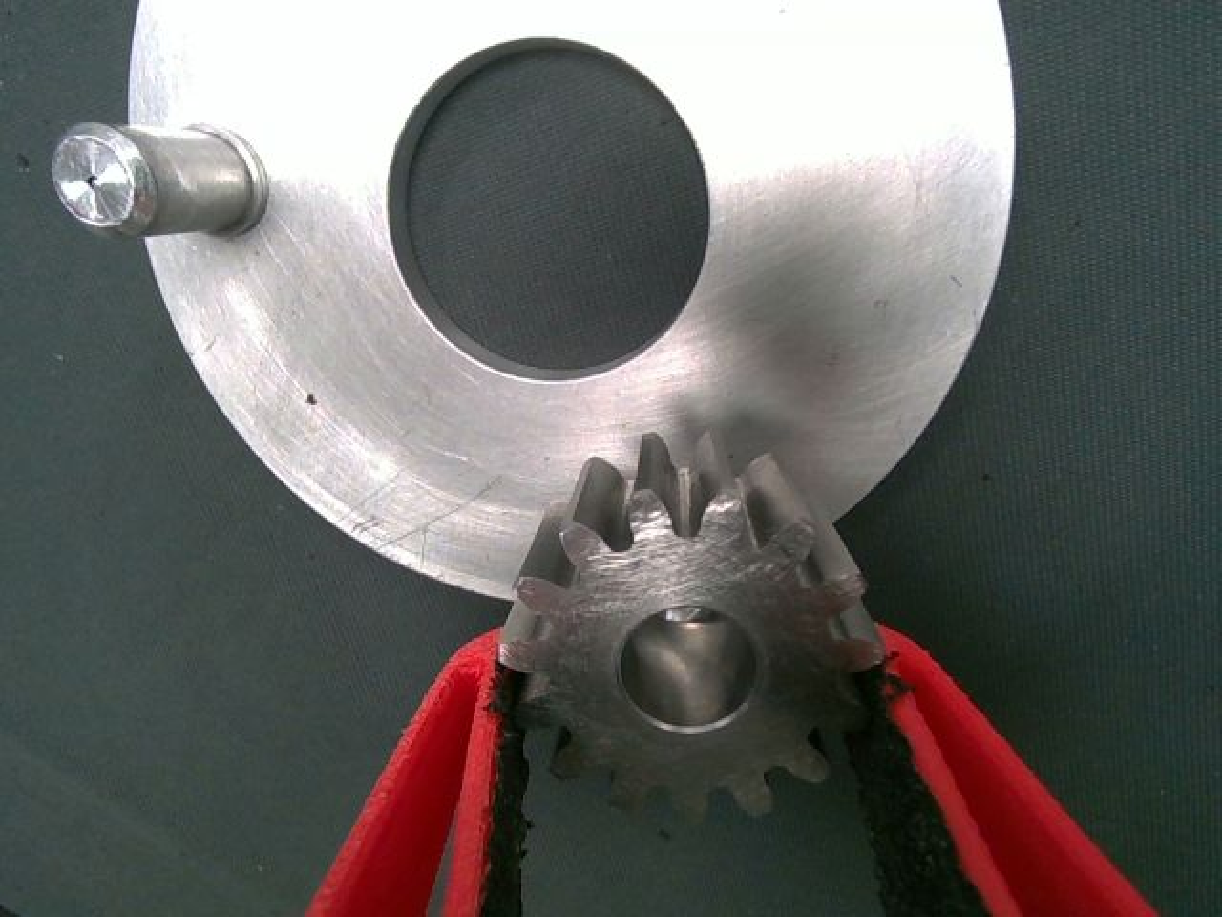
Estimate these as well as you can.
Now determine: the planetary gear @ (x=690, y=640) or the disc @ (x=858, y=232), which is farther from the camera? The disc
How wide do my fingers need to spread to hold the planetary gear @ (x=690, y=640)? 3.8 cm
